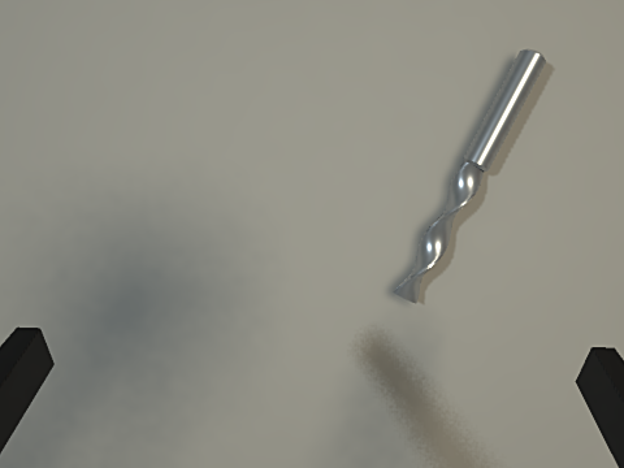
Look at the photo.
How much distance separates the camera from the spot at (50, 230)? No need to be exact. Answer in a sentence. The scene depth at the spot at (50, 230) is 7 inches.
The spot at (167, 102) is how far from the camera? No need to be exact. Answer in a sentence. The spot at (167, 102) lies at roughly 7 inches from the camera.
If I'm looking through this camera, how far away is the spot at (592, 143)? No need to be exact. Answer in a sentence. The picture puts the spot at (592, 143) at a depth of 6 inches.
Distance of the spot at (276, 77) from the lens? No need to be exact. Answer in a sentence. From the viewpoint of this photo, the spot at (276, 77) is 7 inches away.
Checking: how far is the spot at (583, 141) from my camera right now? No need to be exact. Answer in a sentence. The scene depth at the spot at (583, 141) is 6 inches.
